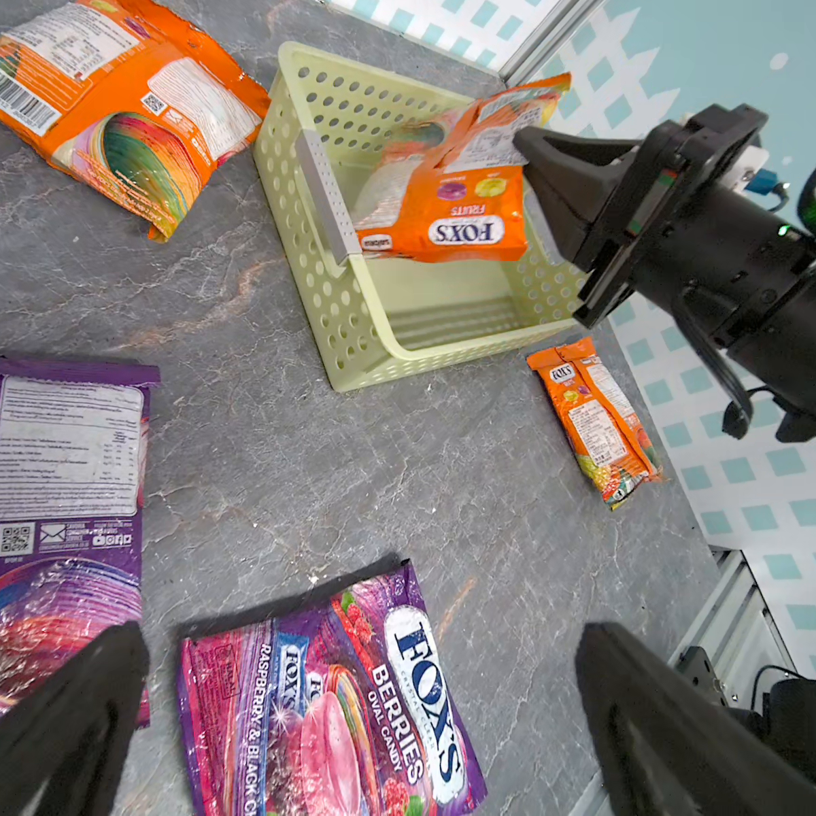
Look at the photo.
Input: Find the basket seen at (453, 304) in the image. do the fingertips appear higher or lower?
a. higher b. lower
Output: b
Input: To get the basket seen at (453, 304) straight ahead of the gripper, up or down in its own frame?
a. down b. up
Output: a
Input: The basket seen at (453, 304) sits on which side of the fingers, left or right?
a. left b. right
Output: b
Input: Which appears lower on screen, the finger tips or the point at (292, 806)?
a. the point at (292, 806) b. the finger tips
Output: a
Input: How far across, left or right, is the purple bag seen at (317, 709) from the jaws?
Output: left: 1.8 centimeters
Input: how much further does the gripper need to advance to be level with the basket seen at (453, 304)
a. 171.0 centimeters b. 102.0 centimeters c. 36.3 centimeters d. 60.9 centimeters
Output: c
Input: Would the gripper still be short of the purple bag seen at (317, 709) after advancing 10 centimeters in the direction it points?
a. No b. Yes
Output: a
